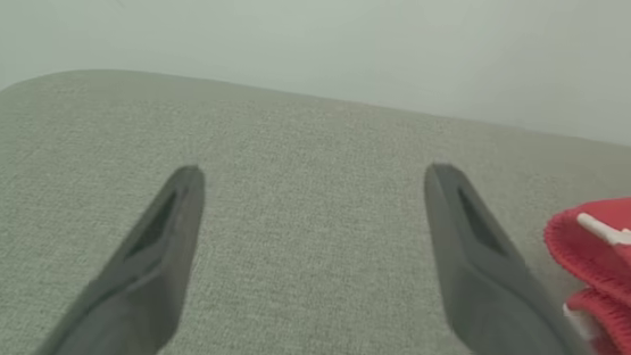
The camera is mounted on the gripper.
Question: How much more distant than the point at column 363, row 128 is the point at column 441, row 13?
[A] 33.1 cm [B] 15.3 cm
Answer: B

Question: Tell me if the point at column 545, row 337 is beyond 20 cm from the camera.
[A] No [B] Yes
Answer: A

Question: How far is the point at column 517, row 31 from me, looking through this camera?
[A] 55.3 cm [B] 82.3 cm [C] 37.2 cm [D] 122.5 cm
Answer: A

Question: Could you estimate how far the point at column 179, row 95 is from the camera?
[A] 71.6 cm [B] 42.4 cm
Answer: B

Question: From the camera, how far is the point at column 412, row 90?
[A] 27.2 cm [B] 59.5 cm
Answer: B

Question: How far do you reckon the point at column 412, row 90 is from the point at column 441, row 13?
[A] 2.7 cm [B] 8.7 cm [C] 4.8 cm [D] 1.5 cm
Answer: B

